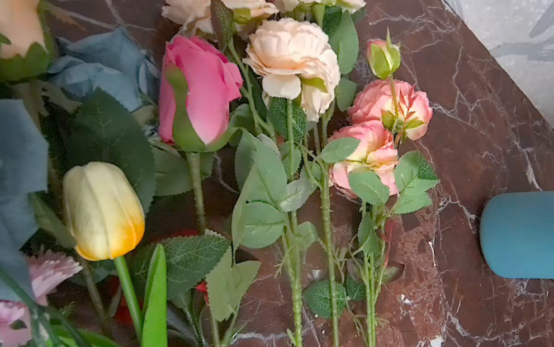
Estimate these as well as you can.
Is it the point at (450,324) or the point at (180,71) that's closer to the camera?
the point at (180,71)
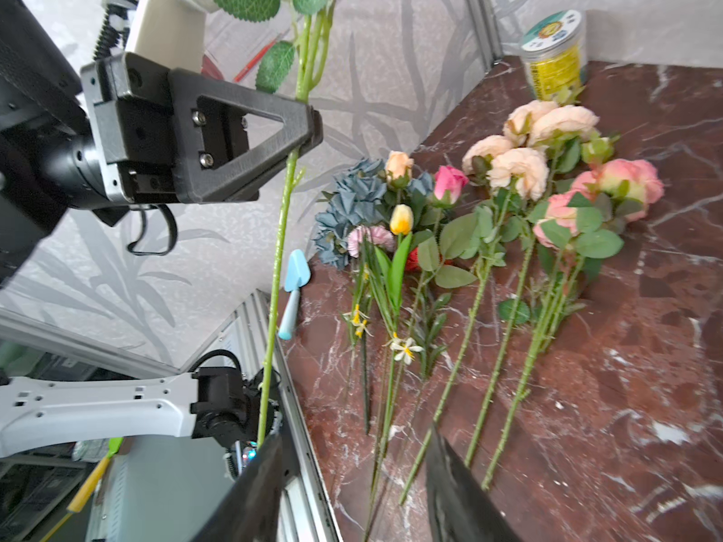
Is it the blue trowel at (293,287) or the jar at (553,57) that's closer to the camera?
the jar
